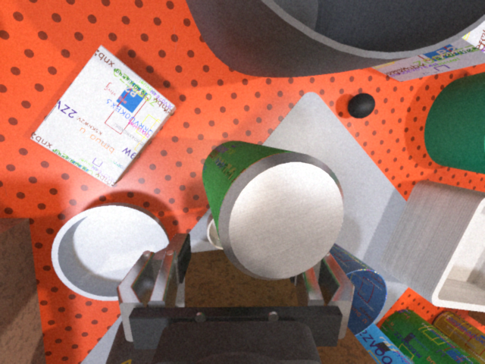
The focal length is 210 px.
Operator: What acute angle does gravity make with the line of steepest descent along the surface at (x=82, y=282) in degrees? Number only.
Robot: 6
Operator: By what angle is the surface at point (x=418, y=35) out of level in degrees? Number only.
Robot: 83
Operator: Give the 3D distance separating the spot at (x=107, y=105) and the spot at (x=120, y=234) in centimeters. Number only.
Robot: 11
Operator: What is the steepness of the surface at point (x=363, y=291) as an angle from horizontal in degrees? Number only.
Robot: 88
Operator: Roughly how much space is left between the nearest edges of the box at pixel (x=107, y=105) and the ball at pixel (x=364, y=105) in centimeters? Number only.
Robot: 17
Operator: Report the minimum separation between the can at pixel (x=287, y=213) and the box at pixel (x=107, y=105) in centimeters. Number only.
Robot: 5
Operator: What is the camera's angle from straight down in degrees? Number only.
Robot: 20
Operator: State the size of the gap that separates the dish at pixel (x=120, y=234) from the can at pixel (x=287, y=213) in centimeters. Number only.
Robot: 5
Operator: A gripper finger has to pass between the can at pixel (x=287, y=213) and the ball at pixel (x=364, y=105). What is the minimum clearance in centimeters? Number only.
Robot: 10
